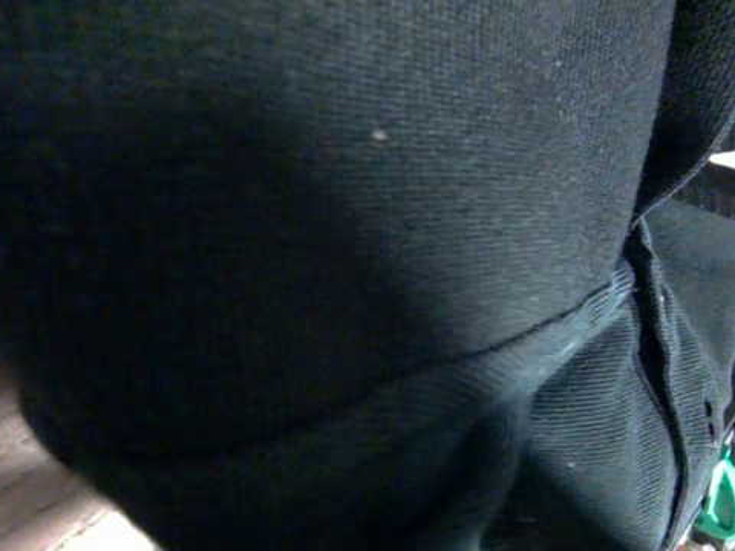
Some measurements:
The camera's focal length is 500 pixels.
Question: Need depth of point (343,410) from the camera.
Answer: 6.6 cm, roughly.

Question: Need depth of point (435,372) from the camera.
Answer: 6.4 cm, roughly.

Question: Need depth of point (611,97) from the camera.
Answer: 7.2 cm, roughly.

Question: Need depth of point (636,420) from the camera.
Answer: 9.5 cm, roughly.

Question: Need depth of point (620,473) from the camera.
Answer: 9.0 cm, roughly.

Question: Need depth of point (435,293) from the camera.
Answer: 6.1 cm, roughly.

